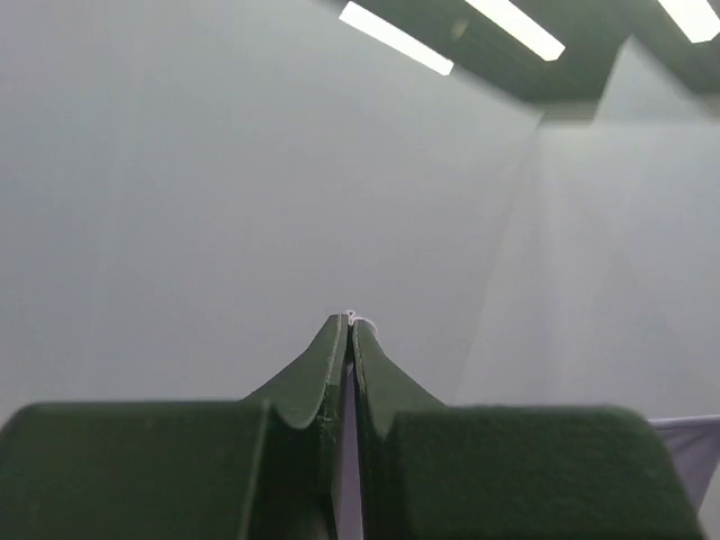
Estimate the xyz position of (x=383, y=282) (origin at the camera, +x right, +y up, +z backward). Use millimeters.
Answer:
(64, -18, -890)

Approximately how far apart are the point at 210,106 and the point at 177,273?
0.843 ft

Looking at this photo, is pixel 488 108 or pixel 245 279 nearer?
pixel 245 279

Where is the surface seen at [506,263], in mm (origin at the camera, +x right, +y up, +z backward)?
(368, 24, -1041)

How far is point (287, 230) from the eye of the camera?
75.8cm

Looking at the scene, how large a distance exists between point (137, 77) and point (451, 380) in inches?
35.06

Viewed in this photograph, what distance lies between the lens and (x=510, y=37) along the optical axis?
3156 mm

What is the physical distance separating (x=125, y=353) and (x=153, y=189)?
249 mm

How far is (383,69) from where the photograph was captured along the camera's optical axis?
30.97 inches

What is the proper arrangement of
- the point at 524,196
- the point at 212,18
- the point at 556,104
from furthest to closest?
the point at 556,104, the point at 524,196, the point at 212,18

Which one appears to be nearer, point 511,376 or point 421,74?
point 421,74

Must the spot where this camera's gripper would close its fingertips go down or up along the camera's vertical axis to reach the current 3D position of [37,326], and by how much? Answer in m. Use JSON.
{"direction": "down", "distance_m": 0.053}

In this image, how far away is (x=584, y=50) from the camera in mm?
3095

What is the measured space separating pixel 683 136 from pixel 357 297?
646 mm

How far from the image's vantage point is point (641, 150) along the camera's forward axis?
818mm

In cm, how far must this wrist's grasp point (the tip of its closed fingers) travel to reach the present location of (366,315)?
74.2

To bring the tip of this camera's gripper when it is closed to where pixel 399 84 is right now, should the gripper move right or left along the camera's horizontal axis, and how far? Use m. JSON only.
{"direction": "right", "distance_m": 0.091}

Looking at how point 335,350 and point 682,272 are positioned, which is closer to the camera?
point 335,350

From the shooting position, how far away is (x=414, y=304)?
950mm

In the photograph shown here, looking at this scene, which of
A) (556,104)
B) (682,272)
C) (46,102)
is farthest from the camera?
(556,104)

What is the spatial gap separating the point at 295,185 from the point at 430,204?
1.000ft

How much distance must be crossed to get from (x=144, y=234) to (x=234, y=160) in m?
0.175

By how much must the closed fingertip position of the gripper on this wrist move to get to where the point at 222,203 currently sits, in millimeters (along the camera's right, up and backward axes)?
(-201, 129, -541)

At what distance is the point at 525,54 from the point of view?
332.7cm

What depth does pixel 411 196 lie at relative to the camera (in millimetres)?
879

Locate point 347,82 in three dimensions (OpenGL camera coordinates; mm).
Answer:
(-7, 328, -755)

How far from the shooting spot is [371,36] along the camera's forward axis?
29.95 inches
